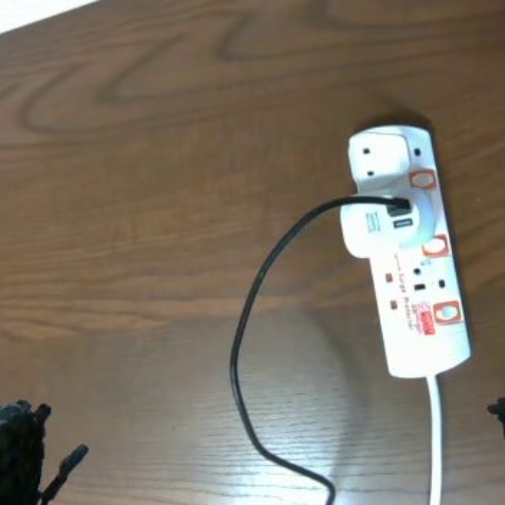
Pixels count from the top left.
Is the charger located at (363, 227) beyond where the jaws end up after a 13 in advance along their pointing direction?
no
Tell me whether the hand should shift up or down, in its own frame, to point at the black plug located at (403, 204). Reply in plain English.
For pointing at the black plug located at (403, 204), the required vertical shift in the tool frame is down.
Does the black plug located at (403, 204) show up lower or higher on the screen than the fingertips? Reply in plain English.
The black plug located at (403, 204) is higher in the picture.
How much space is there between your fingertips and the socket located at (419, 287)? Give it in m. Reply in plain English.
From the fingertips, the distance to the socket located at (419, 287) comes to 0.31 m.
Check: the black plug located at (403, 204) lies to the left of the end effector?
no
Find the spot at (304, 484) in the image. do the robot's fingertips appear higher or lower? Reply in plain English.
The robot's fingertips are higher in the image.
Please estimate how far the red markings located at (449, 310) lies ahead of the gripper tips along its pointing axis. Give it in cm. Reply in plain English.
The forward distance from the fingertips along the gripper's pointing direction to the red markings located at (449, 310) is 25 cm.
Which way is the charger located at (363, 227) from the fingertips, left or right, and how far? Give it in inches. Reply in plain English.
To line the gripper up with the charger located at (363, 227), it needs to move 3 in right.
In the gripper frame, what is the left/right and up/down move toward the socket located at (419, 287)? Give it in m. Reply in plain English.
Aligning the claw with the socket located at (419, 287) in the gripper frame takes 0.13 m right and 0.11 m down.
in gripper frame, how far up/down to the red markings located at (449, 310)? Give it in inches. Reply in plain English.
The gripper's vertical error to the red markings located at (449, 310), expressed in its own frame, is 5 in down.
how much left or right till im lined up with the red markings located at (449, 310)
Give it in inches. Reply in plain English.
Laterally, the red markings located at (449, 310) lies away from the gripper tips by 6 in right.
